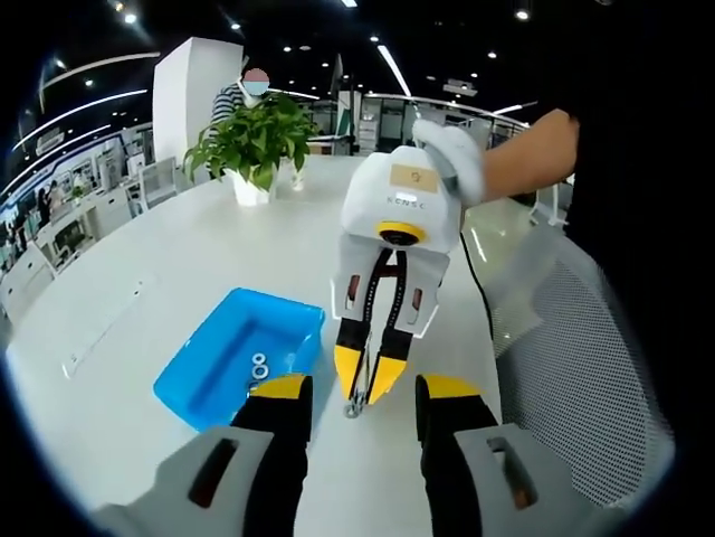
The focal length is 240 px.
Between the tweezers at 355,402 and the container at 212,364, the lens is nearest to the tweezers.
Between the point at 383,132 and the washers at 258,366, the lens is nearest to the washers at 258,366.
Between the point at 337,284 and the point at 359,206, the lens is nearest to the point at 359,206.
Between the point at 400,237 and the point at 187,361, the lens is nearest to the point at 400,237.
